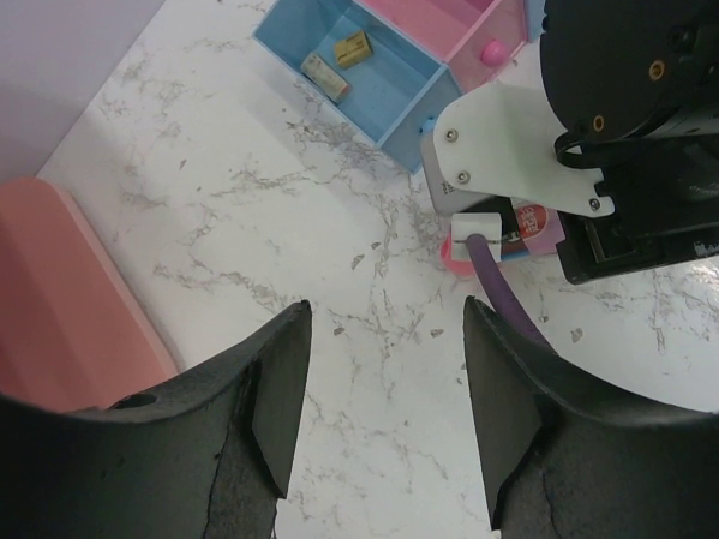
Compared with the jaws, is the pink tray at <81, 347> on the left or the right? Answer: left
The pink tray at <81, 347>: still ahead of the fingertips after they advance 0.2 m in the direction they face? True or false? Answer: false
